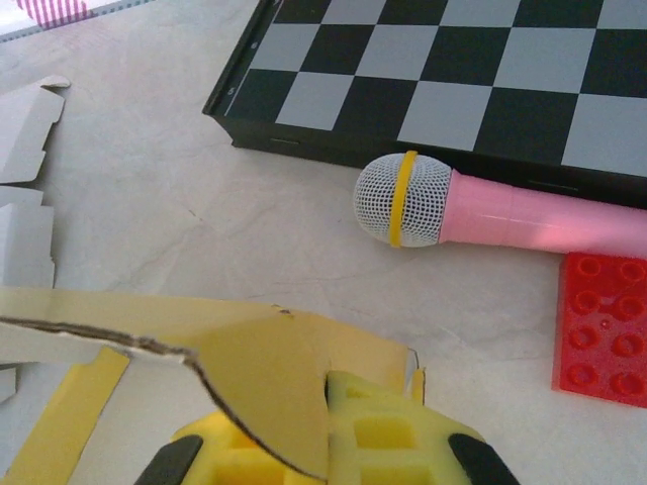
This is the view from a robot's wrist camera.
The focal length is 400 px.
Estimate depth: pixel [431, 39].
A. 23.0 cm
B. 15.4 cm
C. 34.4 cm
A
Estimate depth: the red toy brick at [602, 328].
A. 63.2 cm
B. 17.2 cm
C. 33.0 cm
B
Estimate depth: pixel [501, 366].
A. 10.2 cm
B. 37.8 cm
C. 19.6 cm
C
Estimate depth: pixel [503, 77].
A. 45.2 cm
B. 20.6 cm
B
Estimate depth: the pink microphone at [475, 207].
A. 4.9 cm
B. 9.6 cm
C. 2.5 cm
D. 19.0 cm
D
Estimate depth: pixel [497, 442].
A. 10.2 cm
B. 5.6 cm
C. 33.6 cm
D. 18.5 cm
D
